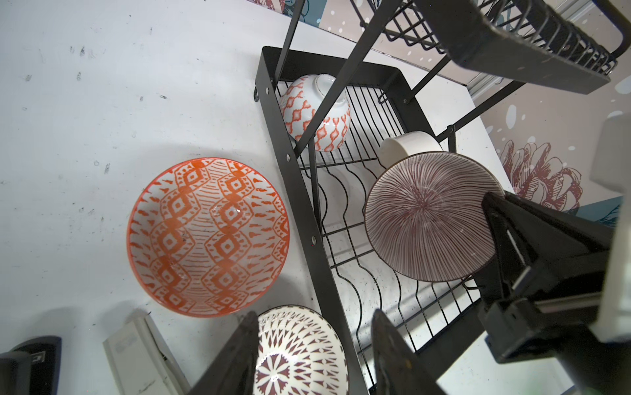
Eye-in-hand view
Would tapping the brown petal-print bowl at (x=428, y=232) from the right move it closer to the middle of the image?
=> Yes
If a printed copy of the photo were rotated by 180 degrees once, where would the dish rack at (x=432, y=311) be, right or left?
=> Left
